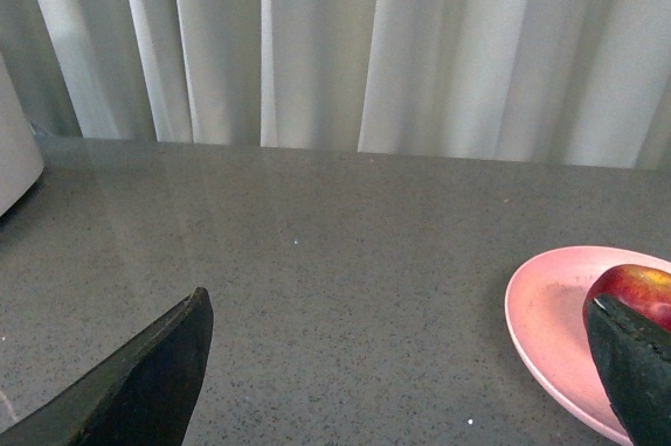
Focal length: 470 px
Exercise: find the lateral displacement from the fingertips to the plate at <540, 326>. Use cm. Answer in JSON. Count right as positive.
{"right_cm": 16.0}
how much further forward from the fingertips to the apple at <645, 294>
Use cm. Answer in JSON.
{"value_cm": 19.3}
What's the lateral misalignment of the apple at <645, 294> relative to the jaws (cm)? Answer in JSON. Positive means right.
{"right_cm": 21.3}
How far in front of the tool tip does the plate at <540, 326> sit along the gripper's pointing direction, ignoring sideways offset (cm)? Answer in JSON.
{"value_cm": 23.1}
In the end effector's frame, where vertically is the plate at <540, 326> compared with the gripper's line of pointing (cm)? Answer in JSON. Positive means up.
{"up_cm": -22.9}
